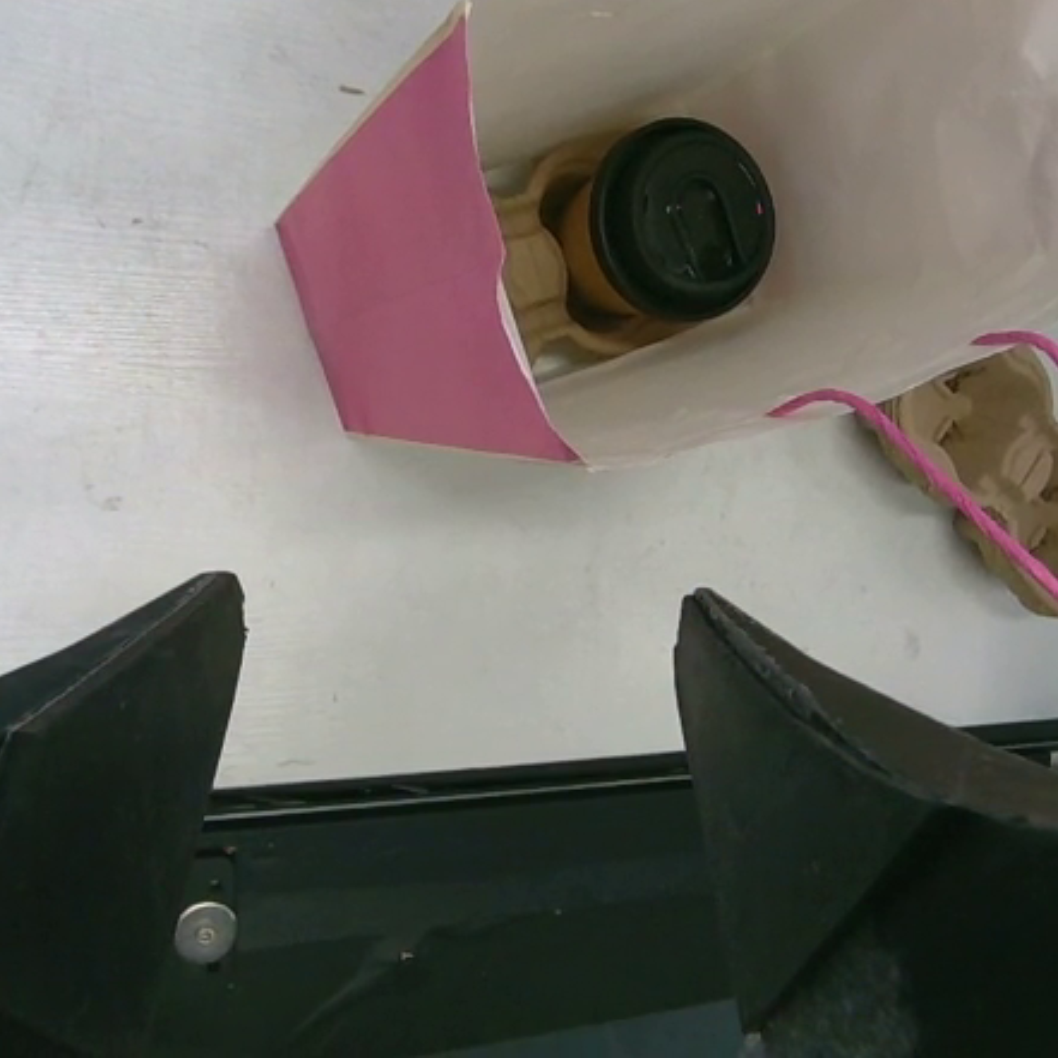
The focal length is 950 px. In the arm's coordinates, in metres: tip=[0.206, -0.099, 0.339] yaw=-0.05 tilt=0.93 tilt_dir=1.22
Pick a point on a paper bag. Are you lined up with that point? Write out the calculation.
Paper bag: pixel (972, 75)
Going straight down, the gripper lands at: (232, 520)
Offset right in the image ≈ 0.220 m
Offset up in the image ≈ 0.159 m
Image right, in the arm's axes = (cos(yaw), sin(yaw)) = (cos(-0.05), sin(-0.05)) = (0.999, -0.050)
Image up, in the arm's axes = (-sin(yaw), cos(yaw)) = (0.050, 0.999)
Move = offset right × image right + offset up × image up = 0.220 × (0.999, -0.050) + 0.159 × (0.050, 0.999) = (0.228, 0.148) m
Target = tip + move = (0.206, -0.099) + (0.228, 0.148) = (0.434, 0.049) m
Distance to move = √(0.228² + 0.148²) = 0.272 m
Lined up (within 0.02 m)? 0.272 ≥ 0.02, so no
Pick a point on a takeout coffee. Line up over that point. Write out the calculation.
Takeout coffee: pixel (680, 214)
Going straight down, the gripper lands at: (232, 520)
Offset right in the image ≈ 0.172 m
Offset up in the image ≈ 0.135 m
Image right, in the arm's axes = (cos(yaw), sin(yaw)) = (cos(-0.05), sin(-0.05)) = (0.999, -0.050)
Image up, in the arm's axes = (-sin(yaw), cos(yaw)) = (0.050, 0.999)
Move = offset right × image right + offset up × image up = 0.172 × (0.999, -0.050) + 0.135 × (0.050, 0.999) = (0.179, 0.126) m
Target = tip + move = (0.206, -0.099) + (0.179, 0.126) = (0.385, 0.027) m
Distance to move = √(0.179² + 0.126²) = 0.219 m
Lined up before moving (within 0.02 m)? 0.219 ≥ 0.02, so no
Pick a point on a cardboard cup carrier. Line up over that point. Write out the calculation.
Cardboard cup carrier: pixel (529, 267)
Going straight down, the gripper lands at: (232, 520)
Offset right in the image ≈ 0.131 m
Offset up in the image ≈ 0.123 m
Image right, in the arm's axes = (cos(yaw), sin(yaw)) = (cos(-0.05), sin(-0.05)) = (0.999, -0.050)
Image up, in the arm's axes = (-sin(yaw), cos(yaw)) = (0.050, 0.999)
Move = offset right × image right + offset up × image up = 0.131 × (0.999, -0.050) + 0.123 × (0.050, 0.999) = (0.137, 0.116) m
Target = tip + move = (0.206, -0.099) + (0.137, 0.116) = (0.343, 0.017) m
Distance to move = √(0.137² + 0.116²) = 0.180 m
Lined up before moving (within 0.02 m)? 0.180 ≥ 0.02, so no
